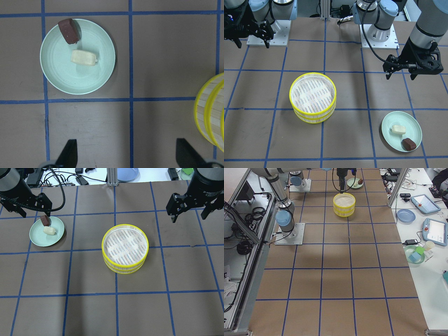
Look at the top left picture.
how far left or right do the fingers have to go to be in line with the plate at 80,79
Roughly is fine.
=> For the fingers to line up with the plate at 80,79, the hand should shift 10 cm to the left.
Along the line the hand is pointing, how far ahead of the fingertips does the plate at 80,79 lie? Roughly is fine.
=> The forward offset of the plate at 80,79 from the gripper's fingertips along the approach axis is 30 cm.
